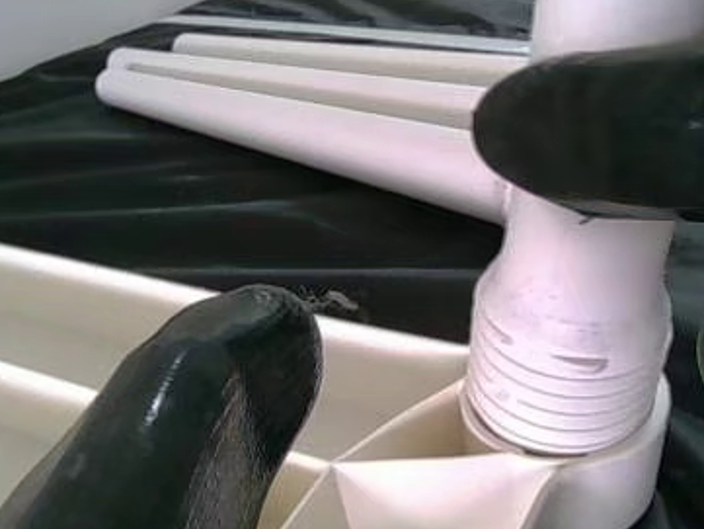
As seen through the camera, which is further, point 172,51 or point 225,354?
point 172,51

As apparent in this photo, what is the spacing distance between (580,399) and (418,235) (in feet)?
0.529

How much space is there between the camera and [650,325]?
178 millimetres

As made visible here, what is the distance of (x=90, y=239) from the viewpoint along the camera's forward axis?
38.2 cm

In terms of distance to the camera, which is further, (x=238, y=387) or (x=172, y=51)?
(x=172, y=51)

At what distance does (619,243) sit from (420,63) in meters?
0.297

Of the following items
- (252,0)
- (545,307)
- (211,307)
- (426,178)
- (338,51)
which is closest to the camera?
(211,307)

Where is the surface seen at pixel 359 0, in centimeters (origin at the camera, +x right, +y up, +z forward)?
(0.9, 24.2, 73.8)

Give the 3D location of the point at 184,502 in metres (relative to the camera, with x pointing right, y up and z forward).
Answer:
(-0.013, -0.019, 0.064)

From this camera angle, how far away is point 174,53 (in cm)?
57.3

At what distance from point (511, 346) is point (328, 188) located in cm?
21.1

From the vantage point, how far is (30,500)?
0.207 feet

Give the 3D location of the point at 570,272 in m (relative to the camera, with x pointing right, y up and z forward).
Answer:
(0.047, -0.002, 0.168)

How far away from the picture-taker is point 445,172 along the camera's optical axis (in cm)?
32.1

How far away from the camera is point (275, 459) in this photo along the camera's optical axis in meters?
0.089

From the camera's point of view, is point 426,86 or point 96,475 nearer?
point 96,475

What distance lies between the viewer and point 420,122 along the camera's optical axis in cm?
36.1

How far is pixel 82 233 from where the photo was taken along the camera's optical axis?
387 millimetres

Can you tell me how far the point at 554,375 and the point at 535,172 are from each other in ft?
0.178

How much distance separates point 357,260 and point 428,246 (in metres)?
0.029

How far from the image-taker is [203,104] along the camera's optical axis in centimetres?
46.4

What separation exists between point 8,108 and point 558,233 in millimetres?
508

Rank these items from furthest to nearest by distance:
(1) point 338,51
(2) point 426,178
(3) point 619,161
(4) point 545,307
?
(1) point 338,51
(2) point 426,178
(4) point 545,307
(3) point 619,161
